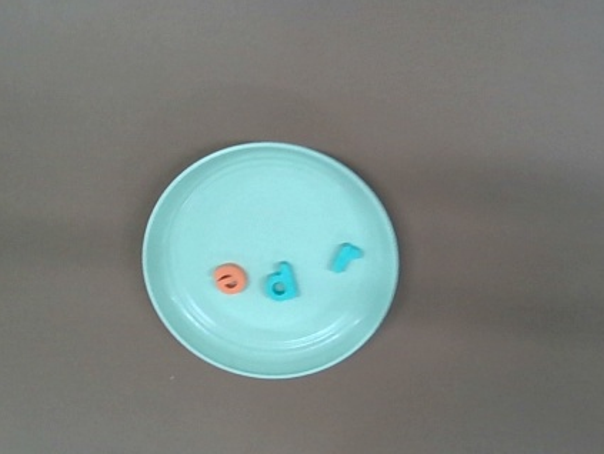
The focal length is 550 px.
Relative to the camera, pixel column 334, row 30 sits at a depth of 0.40m.
The z-distance from the camera to pixel column 514, row 231 is 0.44m.
The estimated depth of pixel column 531, row 237 from the camera is 0.44m.
The range from the camera to pixel column 456, row 47 is 0.40m.
The estimated distance from pixel column 320, row 126 to pixel column 514, row 231 is 0.18m.
